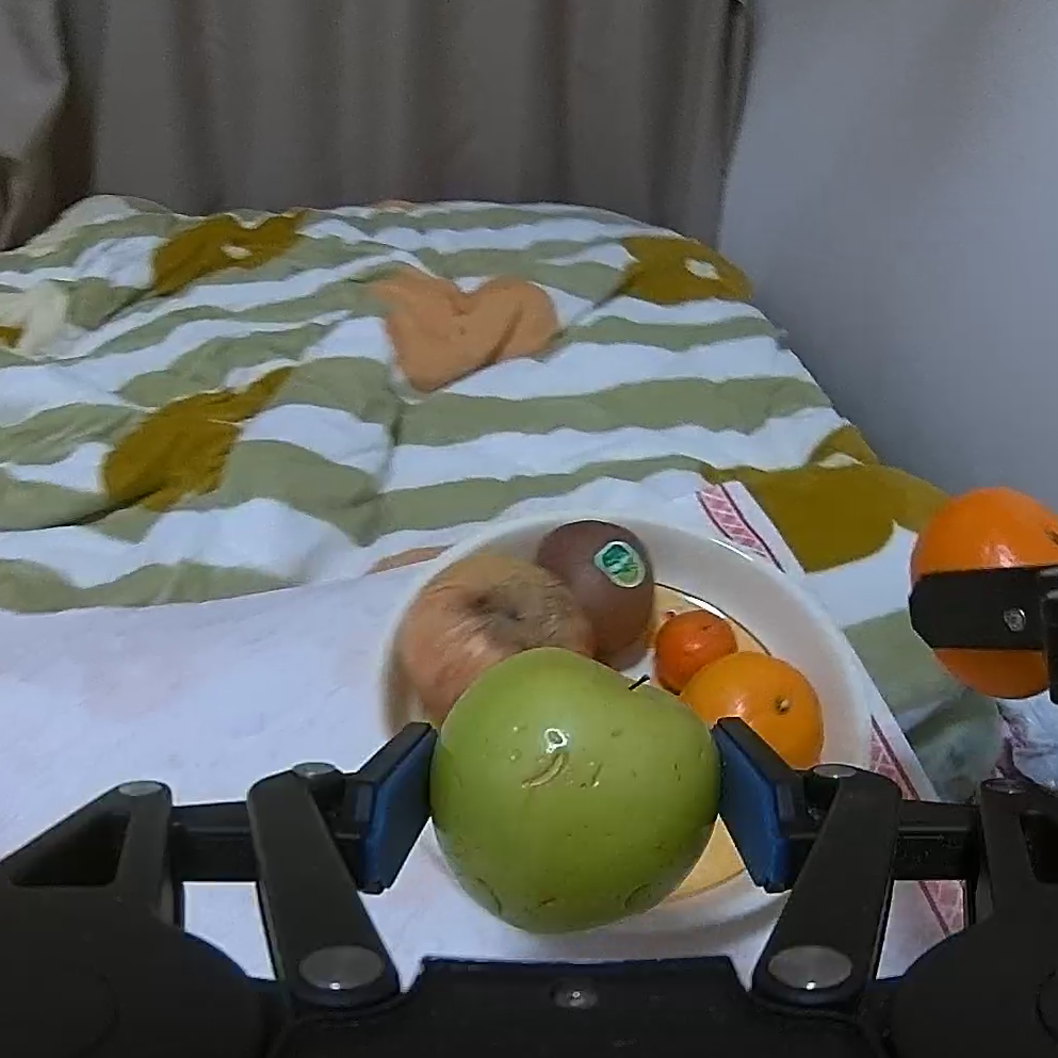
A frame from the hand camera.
<question>If you set aside whichever of the small green fruit at pixel (575, 794) and the orange at pixel (753, 688) is farther from the camera, is the orange at pixel (753, 688) what remains?</question>
<answer>no</answer>
<question>With a depth crop keeping only points closer than some threshold, which of the green sticker at pixel (617, 558) or the small green fruit at pixel (575, 794) could be kept while the other is removed?</question>
<answer>the small green fruit</answer>
<question>If the photo were flipped upside down, which of the small green fruit at pixel (575, 794) or the green sticker at pixel (617, 558) would end up nearer the bottom edge?</question>
<answer>the green sticker</answer>
<question>To wedge a folded napkin into the gap between the orange at pixel (753, 688) and the small green fruit at pixel (575, 794), which side of the orange at pixel (753, 688) should it go against, from the camera's view: left or right?</question>
<answer>left</answer>
<question>Does the left side of the frame lie nearer to the orange at pixel (753, 688) than the right side does?</question>
<answer>no</answer>
<question>Scanning the photo from top to bottom, do you reach the small green fruit at pixel (575, 794) after the green sticker at pixel (617, 558)?</question>
<answer>yes</answer>
